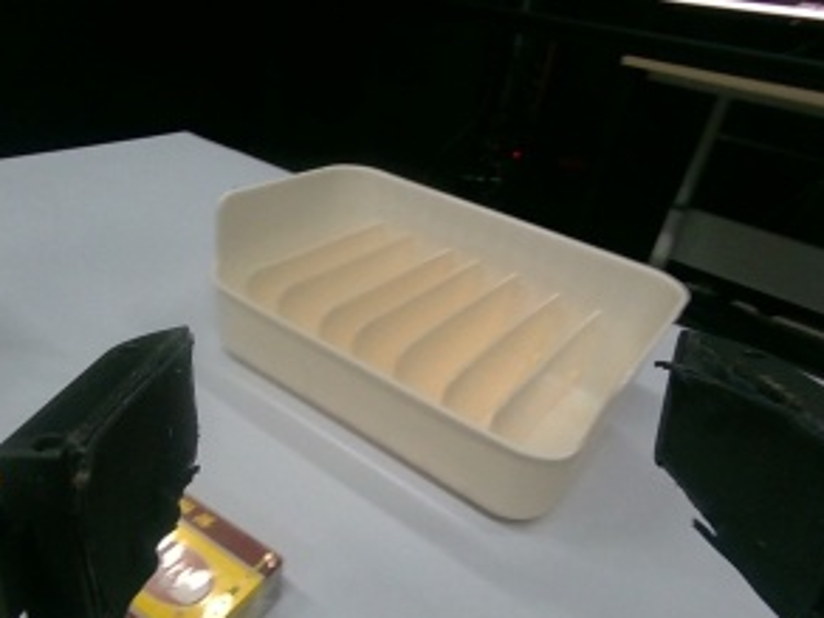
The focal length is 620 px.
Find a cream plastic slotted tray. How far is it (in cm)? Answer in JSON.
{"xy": [455, 328], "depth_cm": 32.4}
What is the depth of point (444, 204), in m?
0.392
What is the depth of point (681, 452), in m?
0.091
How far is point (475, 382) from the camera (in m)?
0.302
